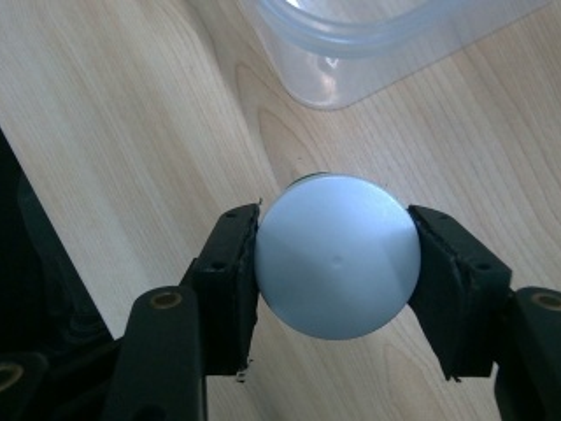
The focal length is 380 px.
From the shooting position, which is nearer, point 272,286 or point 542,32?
point 272,286

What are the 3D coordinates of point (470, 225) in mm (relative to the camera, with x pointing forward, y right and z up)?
(206, 105, -8)

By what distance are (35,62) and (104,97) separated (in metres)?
0.043

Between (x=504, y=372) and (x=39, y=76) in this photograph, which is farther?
(x=39, y=76)

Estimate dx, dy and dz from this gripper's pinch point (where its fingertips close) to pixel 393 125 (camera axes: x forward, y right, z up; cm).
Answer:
(9.6, 4.8, 5.3)

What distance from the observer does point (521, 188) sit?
20.5 cm

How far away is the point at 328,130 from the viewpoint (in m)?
0.209

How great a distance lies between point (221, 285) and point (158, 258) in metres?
0.153

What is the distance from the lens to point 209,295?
0.238 feet

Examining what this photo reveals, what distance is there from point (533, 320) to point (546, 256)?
7.06 inches

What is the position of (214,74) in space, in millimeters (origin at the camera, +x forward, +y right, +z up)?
(212, -36, 75)

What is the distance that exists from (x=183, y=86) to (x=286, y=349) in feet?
0.512

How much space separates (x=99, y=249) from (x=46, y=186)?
46mm

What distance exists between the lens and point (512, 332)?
0.210ft

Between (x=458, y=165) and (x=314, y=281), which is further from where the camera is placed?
(x=458, y=165)

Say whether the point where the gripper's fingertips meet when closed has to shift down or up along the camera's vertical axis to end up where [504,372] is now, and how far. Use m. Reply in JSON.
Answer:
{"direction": "down", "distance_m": 0.023}

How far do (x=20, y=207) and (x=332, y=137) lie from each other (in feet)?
0.765

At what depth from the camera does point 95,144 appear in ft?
0.707

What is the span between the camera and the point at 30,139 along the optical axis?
21.7cm

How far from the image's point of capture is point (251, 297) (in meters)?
0.085

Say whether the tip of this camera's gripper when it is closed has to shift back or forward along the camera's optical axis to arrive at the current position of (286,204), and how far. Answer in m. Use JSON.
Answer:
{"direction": "back", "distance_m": 0.025}

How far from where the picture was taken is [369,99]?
8.21 inches

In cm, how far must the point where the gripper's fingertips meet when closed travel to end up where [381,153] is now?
11.2

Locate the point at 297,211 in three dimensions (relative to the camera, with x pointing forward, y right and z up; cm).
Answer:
(8.6, 0.4, 0.0)

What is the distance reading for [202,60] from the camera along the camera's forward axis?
212mm
